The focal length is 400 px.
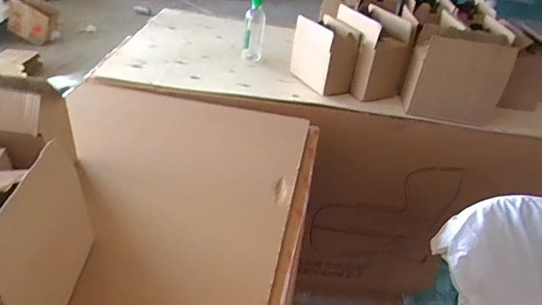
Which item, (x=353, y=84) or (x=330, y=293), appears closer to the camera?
(x=353, y=84)

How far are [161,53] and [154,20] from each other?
32.7cm

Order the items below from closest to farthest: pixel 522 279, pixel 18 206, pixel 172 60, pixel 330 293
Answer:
pixel 18 206, pixel 522 279, pixel 172 60, pixel 330 293

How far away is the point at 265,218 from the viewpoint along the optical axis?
78.4 centimetres

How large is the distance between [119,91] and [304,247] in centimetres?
84.3

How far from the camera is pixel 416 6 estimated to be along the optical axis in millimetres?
1458

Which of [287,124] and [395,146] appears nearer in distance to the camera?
[287,124]

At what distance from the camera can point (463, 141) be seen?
1.161 m

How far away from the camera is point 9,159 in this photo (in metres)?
0.689

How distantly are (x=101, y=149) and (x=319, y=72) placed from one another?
651mm

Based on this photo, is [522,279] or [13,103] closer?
[13,103]

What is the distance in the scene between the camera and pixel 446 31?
128.4cm

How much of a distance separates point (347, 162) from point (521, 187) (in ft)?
2.010

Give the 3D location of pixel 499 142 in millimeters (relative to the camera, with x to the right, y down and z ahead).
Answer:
(671, -29, 1182)

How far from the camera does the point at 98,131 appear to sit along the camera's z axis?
91.3 cm

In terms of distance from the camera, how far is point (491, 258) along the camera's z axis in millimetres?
865

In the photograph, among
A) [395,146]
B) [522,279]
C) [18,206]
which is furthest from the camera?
[395,146]

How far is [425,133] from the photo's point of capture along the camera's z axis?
45.13 inches

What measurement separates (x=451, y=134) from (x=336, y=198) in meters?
0.423

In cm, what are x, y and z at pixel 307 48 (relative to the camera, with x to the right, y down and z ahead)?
(11.4, -32.1, 124.0)

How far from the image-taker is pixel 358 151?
1.242 meters

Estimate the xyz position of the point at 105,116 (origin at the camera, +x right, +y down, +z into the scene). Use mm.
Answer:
(-394, -87, 950)

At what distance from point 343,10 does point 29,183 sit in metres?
1.031
